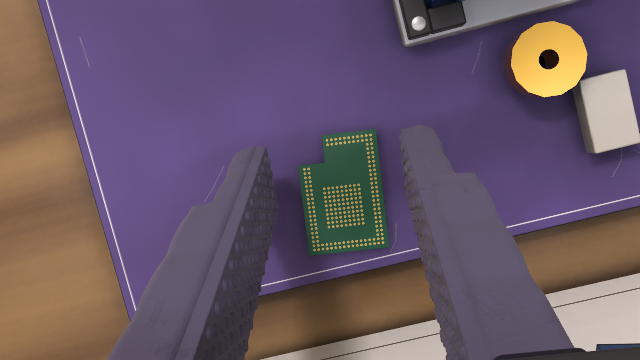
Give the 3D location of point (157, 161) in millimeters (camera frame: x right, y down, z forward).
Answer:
(-62, -7, 230)

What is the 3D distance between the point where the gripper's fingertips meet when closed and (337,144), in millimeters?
17

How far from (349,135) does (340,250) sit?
0.043m

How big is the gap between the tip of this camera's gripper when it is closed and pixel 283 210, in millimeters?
32

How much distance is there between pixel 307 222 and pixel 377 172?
0.032 meters

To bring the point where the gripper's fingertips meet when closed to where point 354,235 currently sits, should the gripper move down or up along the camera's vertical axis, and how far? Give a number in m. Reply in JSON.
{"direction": "down", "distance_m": 0.024}

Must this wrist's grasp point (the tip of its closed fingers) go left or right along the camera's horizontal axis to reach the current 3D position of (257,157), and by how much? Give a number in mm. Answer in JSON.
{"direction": "left", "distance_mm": 26}

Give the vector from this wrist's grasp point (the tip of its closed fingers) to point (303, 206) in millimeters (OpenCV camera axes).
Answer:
(-12, 13, 17)

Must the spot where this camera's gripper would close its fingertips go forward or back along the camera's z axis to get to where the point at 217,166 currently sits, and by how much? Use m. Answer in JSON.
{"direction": "forward", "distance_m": 0.021}

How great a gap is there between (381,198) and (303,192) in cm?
2.9

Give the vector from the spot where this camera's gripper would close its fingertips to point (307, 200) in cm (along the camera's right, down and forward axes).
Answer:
(-1.1, 1.1, 1.7)

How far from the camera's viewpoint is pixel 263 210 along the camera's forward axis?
186 mm

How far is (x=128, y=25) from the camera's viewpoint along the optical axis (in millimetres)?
226

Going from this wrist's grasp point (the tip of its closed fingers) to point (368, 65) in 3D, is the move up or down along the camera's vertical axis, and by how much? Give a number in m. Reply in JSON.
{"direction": "up", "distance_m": 0.038}

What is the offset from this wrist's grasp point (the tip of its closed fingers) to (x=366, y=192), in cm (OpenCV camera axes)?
(1.1, 0.8, 1.5)

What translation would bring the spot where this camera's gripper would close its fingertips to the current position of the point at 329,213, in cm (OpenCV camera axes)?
(-0.2, 1.6, 1.7)

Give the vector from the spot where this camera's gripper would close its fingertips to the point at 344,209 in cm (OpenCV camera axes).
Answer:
(0.3, 1.4, 1.6)

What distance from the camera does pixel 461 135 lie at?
8.72 inches

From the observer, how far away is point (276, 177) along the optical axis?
0.228 m

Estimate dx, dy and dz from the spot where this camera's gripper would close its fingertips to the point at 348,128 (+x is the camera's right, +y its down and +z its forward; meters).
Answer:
(0.005, -0.015, 0.016)
